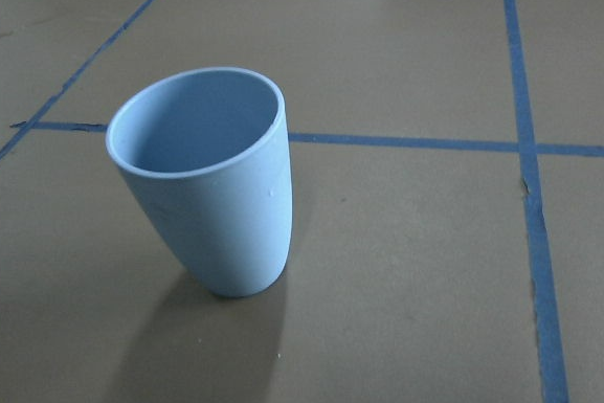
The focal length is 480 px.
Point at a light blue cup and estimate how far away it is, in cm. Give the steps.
Position in the image: (198, 142)
Edges: (190, 72), (212, 291)
Size in pixels = √((212 - 190)² + (291 - 72)²) = 220 px
True size ≈ 11.5 cm
Distance = focal length · true size / size in pixels = 480 · 11.5 / 220 = 25.1 cm
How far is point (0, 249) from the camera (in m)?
0.33
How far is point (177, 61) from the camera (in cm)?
47.4
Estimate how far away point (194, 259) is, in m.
0.23
